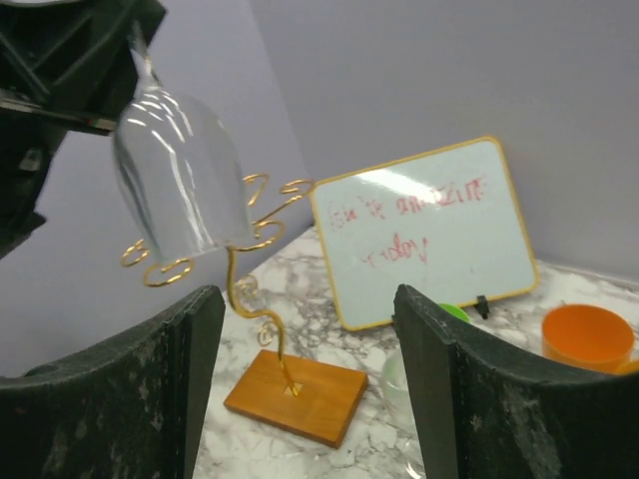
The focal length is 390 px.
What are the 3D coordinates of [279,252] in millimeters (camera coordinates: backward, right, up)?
(-1032, -114, -28)

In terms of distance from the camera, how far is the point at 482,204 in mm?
681

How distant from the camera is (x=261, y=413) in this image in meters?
0.604

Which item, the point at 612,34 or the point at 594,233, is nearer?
the point at 612,34

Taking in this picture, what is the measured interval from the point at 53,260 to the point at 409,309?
0.809 m

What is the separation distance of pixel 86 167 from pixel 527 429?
85.3 cm

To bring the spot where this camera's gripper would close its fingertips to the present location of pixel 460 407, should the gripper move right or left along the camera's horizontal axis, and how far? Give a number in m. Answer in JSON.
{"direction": "right", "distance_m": 0.033}

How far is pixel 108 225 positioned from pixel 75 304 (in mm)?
170

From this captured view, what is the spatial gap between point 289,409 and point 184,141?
1.640 ft

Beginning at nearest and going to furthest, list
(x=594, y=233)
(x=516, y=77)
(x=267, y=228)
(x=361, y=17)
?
(x=516, y=77), (x=594, y=233), (x=361, y=17), (x=267, y=228)

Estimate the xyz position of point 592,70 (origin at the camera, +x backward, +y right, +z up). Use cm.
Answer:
(-53.6, 37.5, 23.9)

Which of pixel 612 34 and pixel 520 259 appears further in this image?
pixel 520 259

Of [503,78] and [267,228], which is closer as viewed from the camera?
[503,78]

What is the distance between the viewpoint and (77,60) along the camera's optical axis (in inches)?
8.96

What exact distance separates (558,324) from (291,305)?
52.2cm

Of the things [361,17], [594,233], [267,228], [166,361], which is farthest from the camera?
[267,228]

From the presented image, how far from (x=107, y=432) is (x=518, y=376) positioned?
0.236ft

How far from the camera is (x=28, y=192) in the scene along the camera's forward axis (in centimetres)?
28.4

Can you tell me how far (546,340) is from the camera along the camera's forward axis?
16.33 inches

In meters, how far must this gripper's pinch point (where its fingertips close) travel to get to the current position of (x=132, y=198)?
0.126

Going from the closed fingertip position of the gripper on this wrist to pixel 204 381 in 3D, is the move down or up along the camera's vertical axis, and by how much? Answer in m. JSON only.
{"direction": "down", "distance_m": 0.025}

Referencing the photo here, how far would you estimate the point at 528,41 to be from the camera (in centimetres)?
56.9

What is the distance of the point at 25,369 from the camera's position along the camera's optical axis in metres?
0.733

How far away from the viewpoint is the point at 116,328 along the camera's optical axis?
0.835 metres

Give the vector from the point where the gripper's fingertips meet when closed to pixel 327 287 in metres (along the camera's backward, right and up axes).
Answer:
(-0.708, 0.018, -0.080)

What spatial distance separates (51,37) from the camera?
0.759 ft

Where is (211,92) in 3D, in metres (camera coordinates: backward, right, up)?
(-0.886, -0.253, 0.342)
